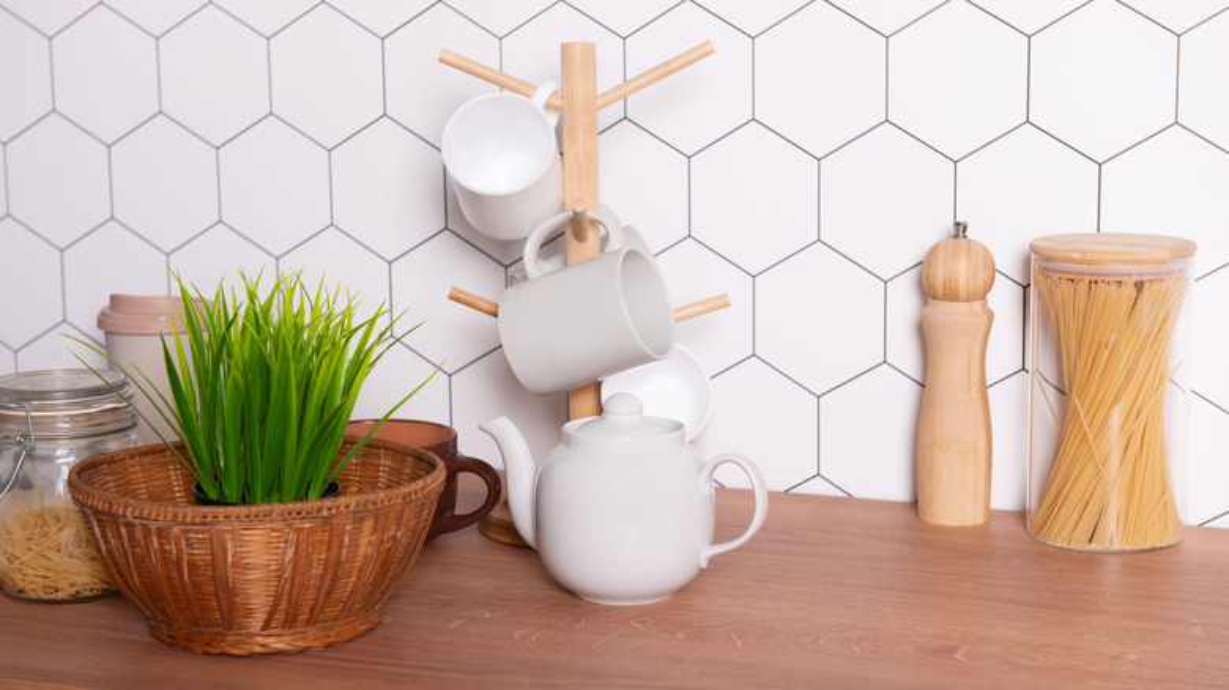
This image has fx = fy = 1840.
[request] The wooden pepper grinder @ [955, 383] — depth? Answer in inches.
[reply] 48.3 inches
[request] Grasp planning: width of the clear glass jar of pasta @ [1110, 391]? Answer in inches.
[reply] 3.9 inches
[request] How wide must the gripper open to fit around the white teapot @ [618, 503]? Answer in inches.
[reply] 5.9 inches
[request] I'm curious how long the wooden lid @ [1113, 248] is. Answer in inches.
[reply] 4.1 inches
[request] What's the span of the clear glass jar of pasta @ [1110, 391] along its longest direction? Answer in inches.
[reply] 7.9 inches
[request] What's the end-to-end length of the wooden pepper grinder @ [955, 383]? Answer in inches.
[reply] 7.9 inches
